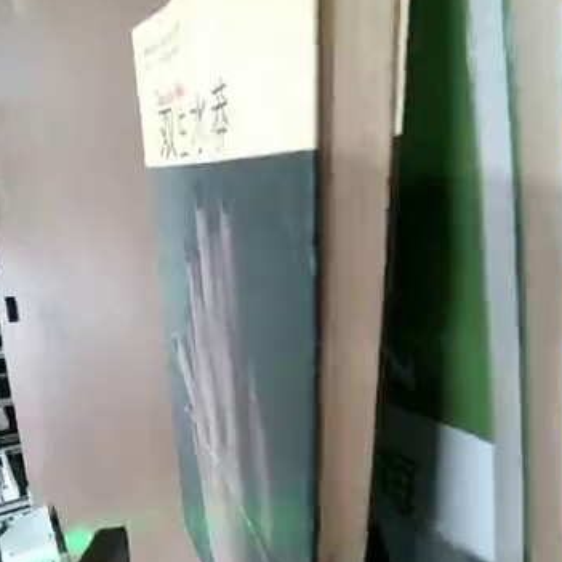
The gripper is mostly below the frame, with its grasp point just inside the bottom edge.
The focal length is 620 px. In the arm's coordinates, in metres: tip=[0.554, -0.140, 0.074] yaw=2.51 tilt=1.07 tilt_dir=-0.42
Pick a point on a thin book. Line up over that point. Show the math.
Thin book: pixel (244, 345)
Spot straight below the gripper: (253, 542)
Gap right in the picture: about -0.008 m
Gap up in the picture: about 0.050 m
Picture right, in the arm's axes = (cos(yaw), sin(yaw)) = (cos(2.51), sin(2.51)) = (-0.807, 0.590)
Picture up, in the arm's axes = (-sin(yaw), cos(yaw)) = (-0.590, -0.807)
Move = gap right * picture right + gap up * picture up = -0.008 * (-0.807, 0.590) + 0.050 * (-0.590, -0.807) = (-0.023, -0.045) m
New position = tip + move = (0.554, -0.140) + (-0.023, -0.045) = (0.531, -0.185) m
Length of the move = sqrt((-0.023)^2 + (-0.045)^2) = 0.051 m
Lined up already (within 0.02 m)? 0.051 >= 0.02, so no
